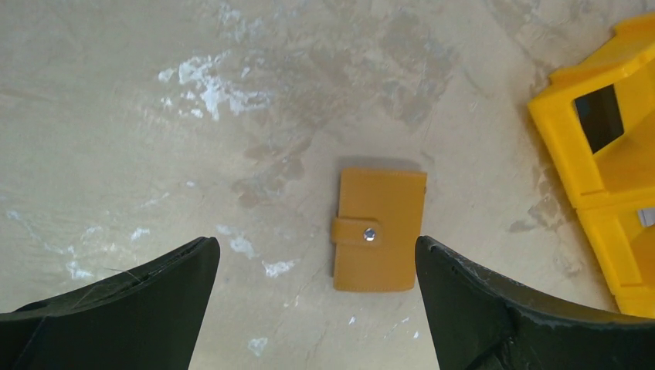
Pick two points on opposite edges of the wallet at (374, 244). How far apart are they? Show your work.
Actual size ≈ 10.3 cm
Endpoints: (369, 291), (382, 169)
Size in the image = √((382 − 369)² + (291 − 169)²) = 123 px
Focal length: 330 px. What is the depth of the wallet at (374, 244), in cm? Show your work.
Distance = focal length × actual size / size in the image = 330 × 10.3 / 123 = 27.6 cm
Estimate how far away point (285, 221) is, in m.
0.272
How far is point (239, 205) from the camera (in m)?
0.260
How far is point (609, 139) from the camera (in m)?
0.347
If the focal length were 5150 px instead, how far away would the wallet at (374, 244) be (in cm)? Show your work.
Distance = focal length × actual size / size in the image = 5150 × 10.3 / 123 = 431.3 cm
